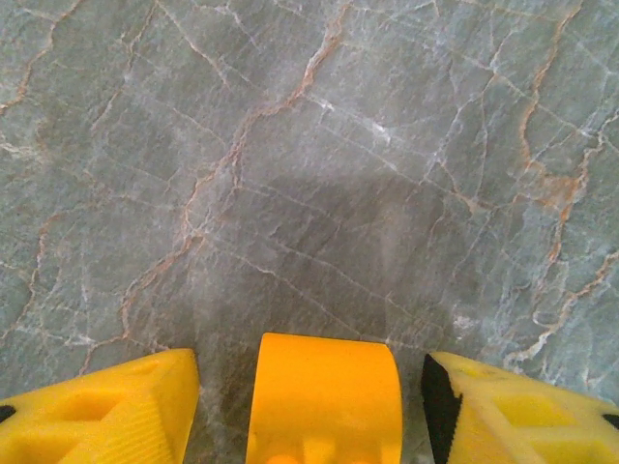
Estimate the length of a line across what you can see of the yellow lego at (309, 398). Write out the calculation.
True size ≈ 3.1 cm
Endpoints: (252, 398), (401, 398)
Size in pixels = 401 - 252 = 149 px
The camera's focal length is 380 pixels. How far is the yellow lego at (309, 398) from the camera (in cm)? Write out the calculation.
Distance = focal length · true size / size in pixels = 380 · 3.1 / 149 = 7.9 cm
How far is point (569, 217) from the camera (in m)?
0.097
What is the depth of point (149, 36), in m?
0.092
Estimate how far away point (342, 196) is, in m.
0.095
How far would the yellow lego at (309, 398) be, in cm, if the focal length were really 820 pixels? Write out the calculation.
Distance = focal length · true size / size in pixels = 820 · 3.1 / 149 = 17.1 cm
